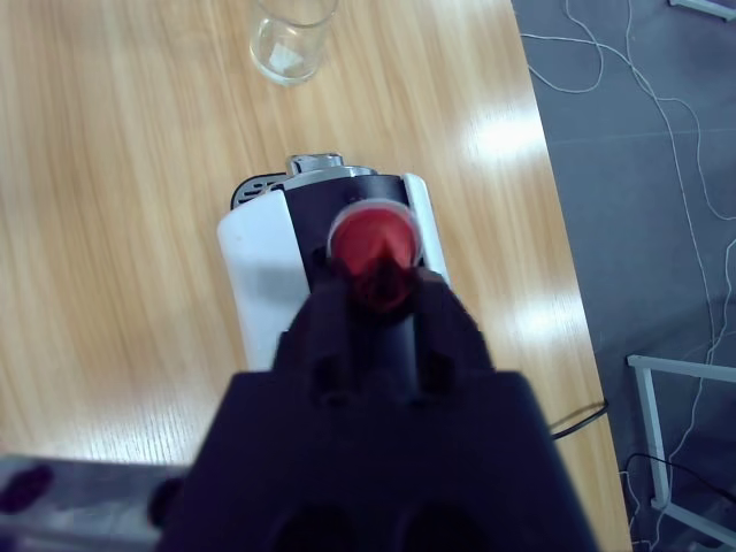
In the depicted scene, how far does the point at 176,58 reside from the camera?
310mm

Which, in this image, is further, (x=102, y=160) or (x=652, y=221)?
(x=652, y=221)

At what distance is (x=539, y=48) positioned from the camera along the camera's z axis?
152.2 cm

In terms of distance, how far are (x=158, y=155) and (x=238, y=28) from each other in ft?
0.500

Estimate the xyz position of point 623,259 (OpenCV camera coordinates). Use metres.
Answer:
(1.172, -0.157, 1.618)

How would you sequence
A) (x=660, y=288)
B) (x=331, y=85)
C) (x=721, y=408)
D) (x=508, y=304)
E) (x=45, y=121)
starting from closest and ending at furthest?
(x=45, y=121), (x=331, y=85), (x=508, y=304), (x=660, y=288), (x=721, y=408)

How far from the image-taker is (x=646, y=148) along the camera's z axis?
68.30 inches

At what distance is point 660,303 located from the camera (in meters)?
1.694

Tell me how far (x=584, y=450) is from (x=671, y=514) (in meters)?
1.687

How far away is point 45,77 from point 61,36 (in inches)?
1.62

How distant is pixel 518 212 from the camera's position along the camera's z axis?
1.440 ft

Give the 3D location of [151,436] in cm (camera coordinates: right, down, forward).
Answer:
(-19.2, 12.3, 28.8)

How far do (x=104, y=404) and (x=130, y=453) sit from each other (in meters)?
0.047

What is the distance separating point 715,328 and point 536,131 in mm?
2213

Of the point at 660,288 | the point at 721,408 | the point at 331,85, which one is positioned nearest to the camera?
the point at 331,85

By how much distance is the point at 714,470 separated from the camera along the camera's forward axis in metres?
1.793

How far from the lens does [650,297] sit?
1668mm

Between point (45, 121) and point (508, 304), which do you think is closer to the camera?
point (45, 121)

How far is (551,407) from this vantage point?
0.442 meters

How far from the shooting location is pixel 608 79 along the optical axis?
5.466 feet

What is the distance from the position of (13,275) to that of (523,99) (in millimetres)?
571

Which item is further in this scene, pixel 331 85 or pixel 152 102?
pixel 331 85

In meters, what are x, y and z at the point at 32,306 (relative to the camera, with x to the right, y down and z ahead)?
(-0.273, 0.011, 0.264)
